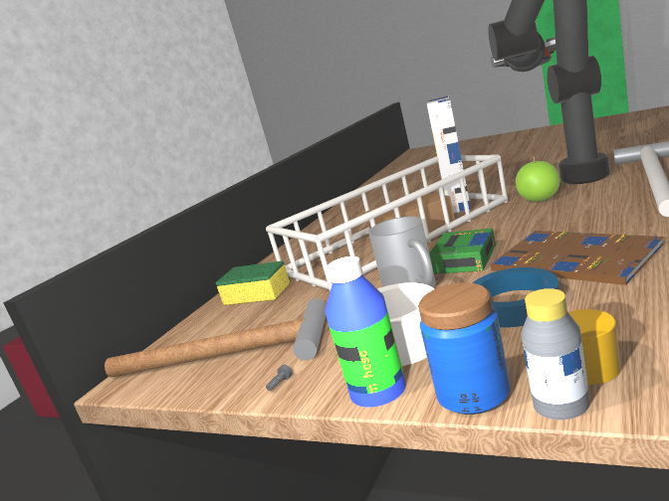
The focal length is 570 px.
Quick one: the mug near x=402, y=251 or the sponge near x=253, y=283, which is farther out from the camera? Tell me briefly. My answer is the sponge.
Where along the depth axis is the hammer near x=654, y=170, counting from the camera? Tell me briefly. That's 87.4 cm.
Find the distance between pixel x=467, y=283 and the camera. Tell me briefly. Around 49.3 cm.
